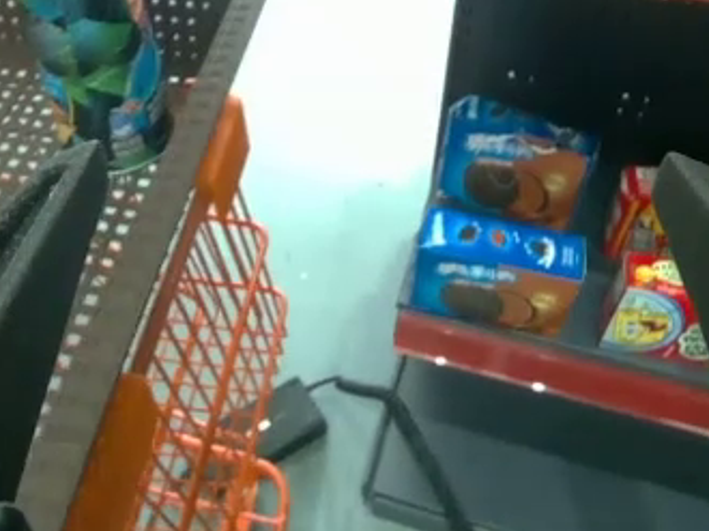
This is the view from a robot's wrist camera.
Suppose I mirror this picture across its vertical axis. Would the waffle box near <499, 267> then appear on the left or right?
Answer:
Left
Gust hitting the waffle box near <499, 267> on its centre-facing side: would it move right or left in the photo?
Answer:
Right
